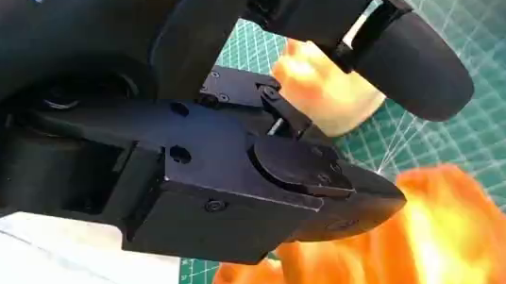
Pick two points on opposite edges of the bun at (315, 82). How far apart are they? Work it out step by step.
True span ≈ 6.4 cm
Endpoints: (280, 54), (364, 121)
Apparent span = √((364 - 280)² + (121 - 54)²) = 107 px
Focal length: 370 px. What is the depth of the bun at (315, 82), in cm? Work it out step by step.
Depth = focal length · true span / apparent span = 370 · 6.4 / 107 = 22.1 cm
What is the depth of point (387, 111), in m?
0.21
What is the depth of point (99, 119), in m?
0.06
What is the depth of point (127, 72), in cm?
6.7
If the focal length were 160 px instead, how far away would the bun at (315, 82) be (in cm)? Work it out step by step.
Depth = focal length · true span / apparent span = 160 · 6.4 / 107 = 9.6 cm
